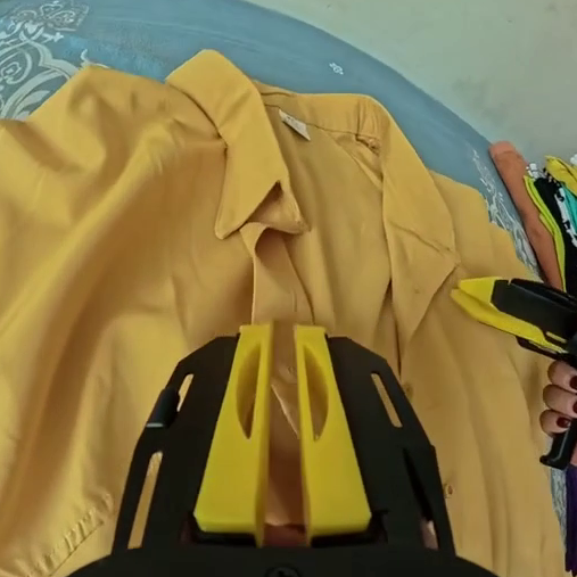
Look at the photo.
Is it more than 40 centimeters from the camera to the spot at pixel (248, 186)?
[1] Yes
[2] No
2
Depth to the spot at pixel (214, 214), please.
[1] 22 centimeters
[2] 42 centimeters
1
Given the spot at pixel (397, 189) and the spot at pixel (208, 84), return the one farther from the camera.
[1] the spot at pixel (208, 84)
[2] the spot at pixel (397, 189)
2
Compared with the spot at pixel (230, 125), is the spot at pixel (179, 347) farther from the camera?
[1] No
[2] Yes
1
